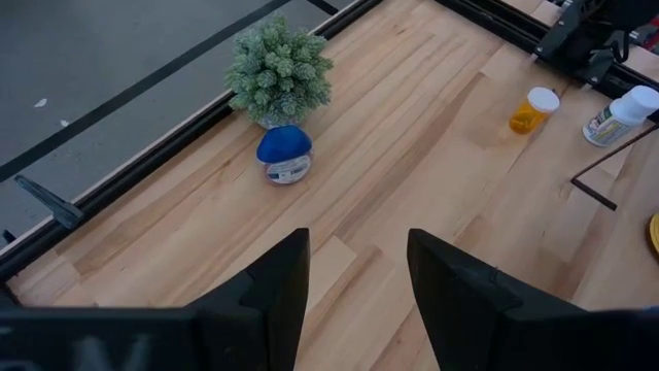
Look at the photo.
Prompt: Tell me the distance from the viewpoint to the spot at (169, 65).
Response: 1687 millimetres

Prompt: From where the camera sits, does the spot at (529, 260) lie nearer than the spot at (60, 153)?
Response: Yes

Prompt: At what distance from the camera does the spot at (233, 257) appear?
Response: 428 millimetres

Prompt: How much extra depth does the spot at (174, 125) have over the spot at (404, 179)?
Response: 1026 millimetres

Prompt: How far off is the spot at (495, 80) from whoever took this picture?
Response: 606 millimetres

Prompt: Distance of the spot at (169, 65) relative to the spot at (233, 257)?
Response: 1609 millimetres

